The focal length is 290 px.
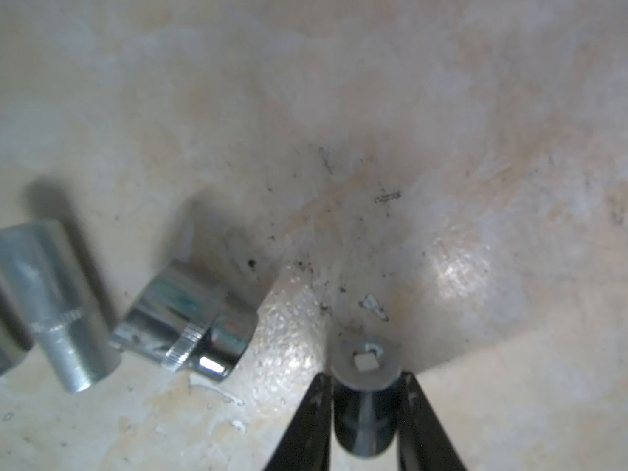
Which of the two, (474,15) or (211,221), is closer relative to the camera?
(474,15)

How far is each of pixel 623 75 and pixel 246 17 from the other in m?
0.103

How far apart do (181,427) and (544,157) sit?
0.504 feet

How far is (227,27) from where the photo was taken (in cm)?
7.7

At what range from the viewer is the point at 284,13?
7.4cm

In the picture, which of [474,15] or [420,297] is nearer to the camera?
[474,15]

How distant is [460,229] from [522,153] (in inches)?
1.05

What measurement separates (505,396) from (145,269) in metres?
0.132

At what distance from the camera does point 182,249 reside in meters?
0.097

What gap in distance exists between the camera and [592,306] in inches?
3.31

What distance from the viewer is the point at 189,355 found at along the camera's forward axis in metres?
0.083

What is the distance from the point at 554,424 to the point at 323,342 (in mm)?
93

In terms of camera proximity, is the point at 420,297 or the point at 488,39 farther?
the point at 420,297

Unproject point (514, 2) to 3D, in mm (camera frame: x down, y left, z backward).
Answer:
(-56, -52, -65)

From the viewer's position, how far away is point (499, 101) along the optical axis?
7.2 centimetres

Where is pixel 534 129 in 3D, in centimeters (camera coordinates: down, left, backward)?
(-2.8, -6.3, -7.3)

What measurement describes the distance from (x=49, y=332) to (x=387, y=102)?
0.377 feet

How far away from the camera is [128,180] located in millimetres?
93

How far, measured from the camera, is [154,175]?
9.1 cm

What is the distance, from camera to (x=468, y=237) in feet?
0.275

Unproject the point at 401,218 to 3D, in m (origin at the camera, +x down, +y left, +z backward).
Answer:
(-0.005, -0.027, -0.085)
